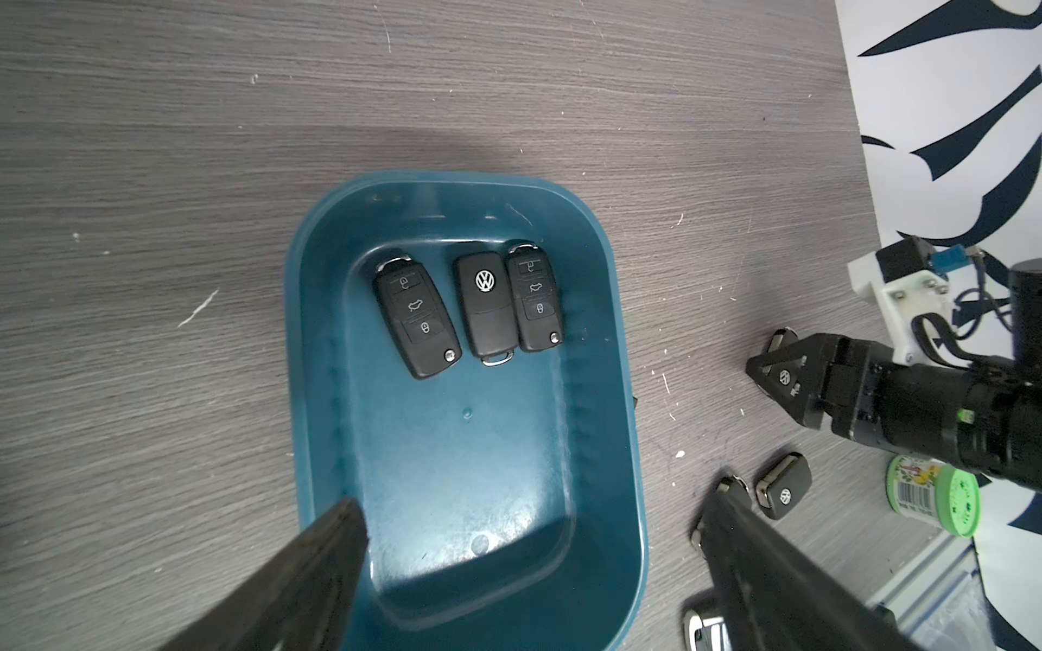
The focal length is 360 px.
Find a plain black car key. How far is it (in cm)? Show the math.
Position in the image: (479, 267)
Edges: (463, 313), (511, 304)
Span in the image = sqrt((511 - 463)^2 + (313 - 304)^2) = 49 px
True span: about 3.0 cm
Distance from the camera = focal length * true span / span in the image = 360 * 3.0 / 49 = 22.0 cm
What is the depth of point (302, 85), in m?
0.217
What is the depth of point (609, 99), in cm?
31.1
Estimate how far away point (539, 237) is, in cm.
24.4
